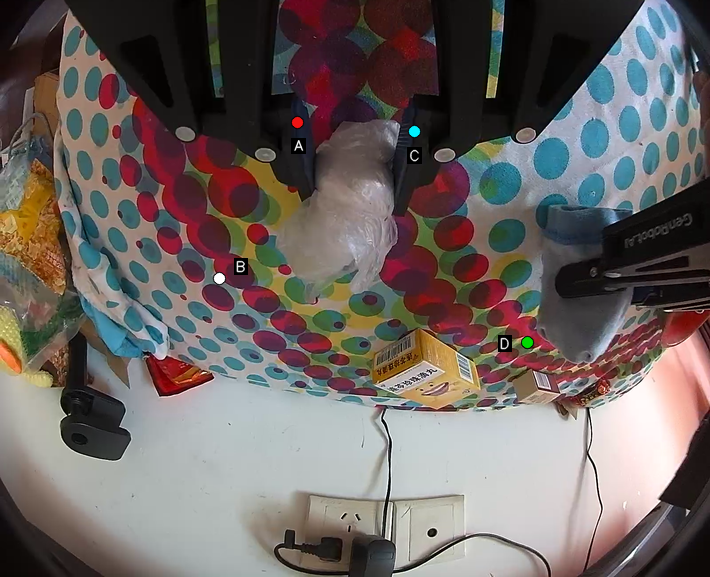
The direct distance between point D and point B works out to 26.3 cm.
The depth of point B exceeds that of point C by 10.8 cm.
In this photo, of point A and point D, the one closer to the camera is point A.
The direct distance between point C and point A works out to 3.3 cm.
